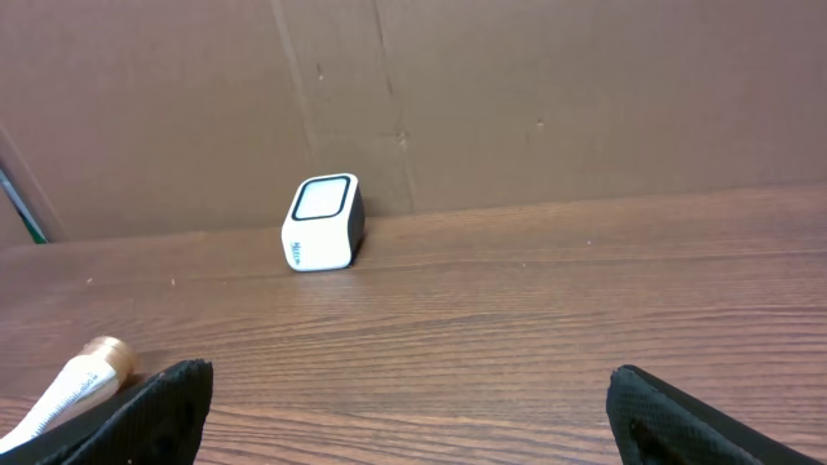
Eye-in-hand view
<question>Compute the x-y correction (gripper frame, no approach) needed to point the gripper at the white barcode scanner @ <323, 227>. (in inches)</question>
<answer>It's 4.3 in left and 5.6 in down in the gripper's frame.</answer>
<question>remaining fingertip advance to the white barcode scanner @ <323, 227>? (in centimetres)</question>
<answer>Approximately 40.0 cm.</answer>
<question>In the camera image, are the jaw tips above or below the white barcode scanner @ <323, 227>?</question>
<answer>In the camera image, the jaw tips are below the white barcode scanner @ <323, 227>.</answer>
